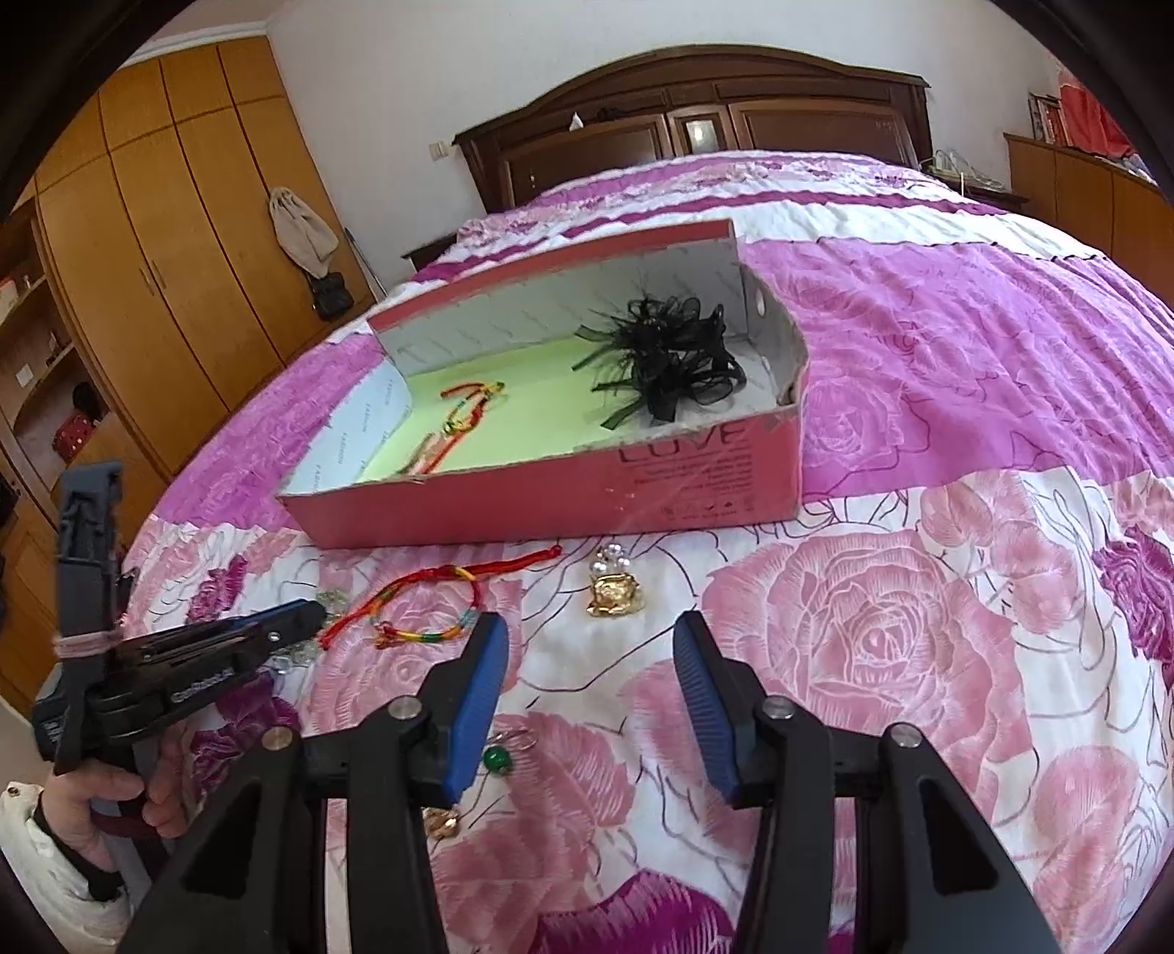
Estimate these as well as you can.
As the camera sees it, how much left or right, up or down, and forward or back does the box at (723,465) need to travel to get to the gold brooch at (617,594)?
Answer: 4 cm left; 5 cm down; 1 cm forward
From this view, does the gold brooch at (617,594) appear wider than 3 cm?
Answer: nope
